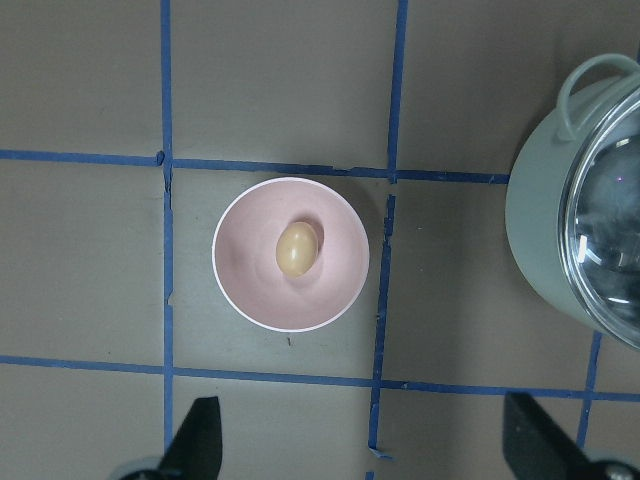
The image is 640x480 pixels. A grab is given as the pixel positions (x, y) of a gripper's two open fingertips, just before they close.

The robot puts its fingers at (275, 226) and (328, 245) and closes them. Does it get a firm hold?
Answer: Yes

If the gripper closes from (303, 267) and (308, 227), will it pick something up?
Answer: No

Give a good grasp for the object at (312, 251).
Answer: [[268, 240], [326, 253]]

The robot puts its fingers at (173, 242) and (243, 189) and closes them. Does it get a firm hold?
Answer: No

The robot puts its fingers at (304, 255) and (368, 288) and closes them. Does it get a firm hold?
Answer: Yes

